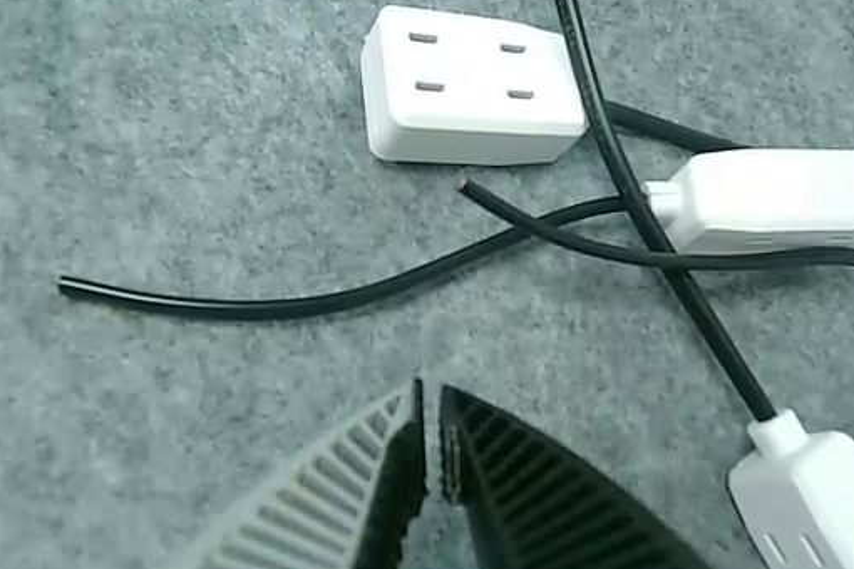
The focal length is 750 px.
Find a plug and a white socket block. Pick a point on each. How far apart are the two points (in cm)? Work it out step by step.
Plug: pixel (461, 89), depth ≈ 16.0 cm
White socket block: pixel (735, 201), depth ≈ 16.7 cm
Gap across the image ≈ 6.5 cm
Depth gap = 16.7 − 16.0 = 0.7 cm
Straight-line distance = √(gap across the image² + depth gap²) = √(6.5² + 0.7²) = 6.5 cm
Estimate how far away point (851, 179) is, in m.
0.176
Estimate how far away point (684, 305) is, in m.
0.174
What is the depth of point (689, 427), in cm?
17.7
